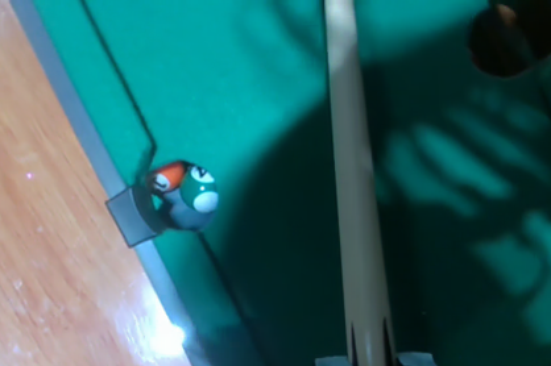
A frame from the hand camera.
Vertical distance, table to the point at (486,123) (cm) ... 0
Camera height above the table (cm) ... 28
